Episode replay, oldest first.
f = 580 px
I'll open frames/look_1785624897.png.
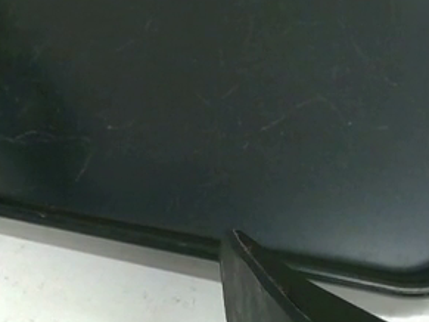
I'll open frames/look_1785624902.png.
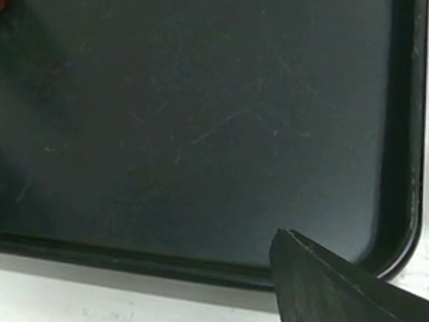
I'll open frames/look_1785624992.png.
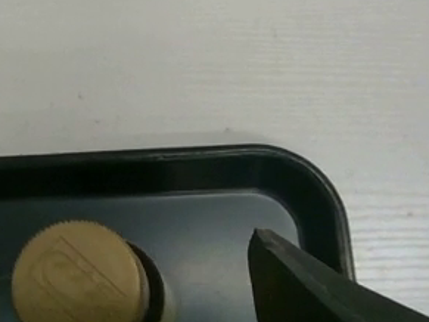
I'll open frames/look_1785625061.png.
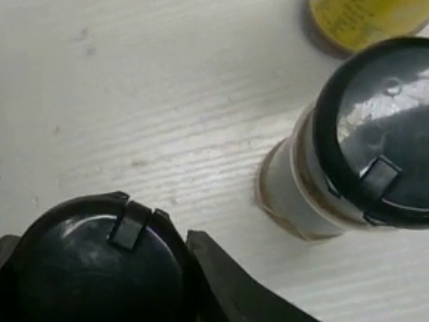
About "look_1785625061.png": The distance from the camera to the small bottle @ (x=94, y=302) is 11.5 cm.
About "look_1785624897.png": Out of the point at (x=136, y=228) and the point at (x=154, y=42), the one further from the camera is the point at (x=154, y=42).
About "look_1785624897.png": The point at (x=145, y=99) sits 32.2 cm from the camera.
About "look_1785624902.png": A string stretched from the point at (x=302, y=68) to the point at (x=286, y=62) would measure 0.9 cm.
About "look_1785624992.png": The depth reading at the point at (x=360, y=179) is 29.0 cm.
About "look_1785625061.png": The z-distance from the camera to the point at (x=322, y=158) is 12.9 cm.
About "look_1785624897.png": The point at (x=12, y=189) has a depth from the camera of 31.3 cm.
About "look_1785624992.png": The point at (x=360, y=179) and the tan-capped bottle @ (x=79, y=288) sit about 19.9 cm from each other.
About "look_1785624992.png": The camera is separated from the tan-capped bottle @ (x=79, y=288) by 11.6 cm.
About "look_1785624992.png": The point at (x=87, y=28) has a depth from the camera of 30.1 cm.
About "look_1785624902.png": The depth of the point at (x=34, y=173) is 31.4 cm.
